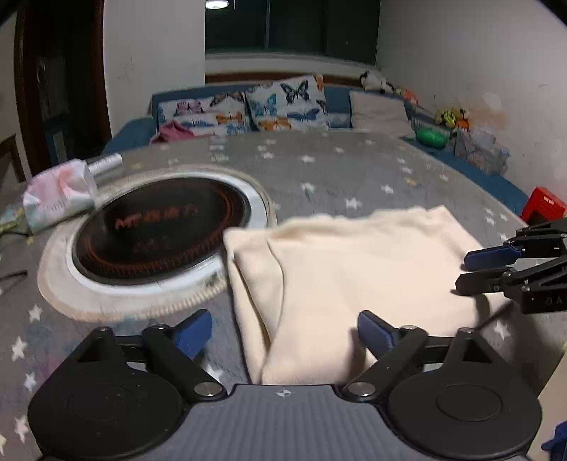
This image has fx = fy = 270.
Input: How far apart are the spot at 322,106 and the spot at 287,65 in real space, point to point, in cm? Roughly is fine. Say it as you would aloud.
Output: Seventy-seven centimetres
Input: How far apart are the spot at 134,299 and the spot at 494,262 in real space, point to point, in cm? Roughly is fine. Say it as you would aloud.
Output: Thirty-two centimetres
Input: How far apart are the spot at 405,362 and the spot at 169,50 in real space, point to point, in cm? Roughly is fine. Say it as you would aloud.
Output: Two hundred fifteen centimetres
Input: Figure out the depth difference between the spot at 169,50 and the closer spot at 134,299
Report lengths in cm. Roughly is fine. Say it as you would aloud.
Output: One hundred seventeen centimetres
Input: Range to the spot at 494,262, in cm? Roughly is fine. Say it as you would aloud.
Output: Eighteen centimetres
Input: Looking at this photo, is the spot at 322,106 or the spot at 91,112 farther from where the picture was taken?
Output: The spot at 91,112
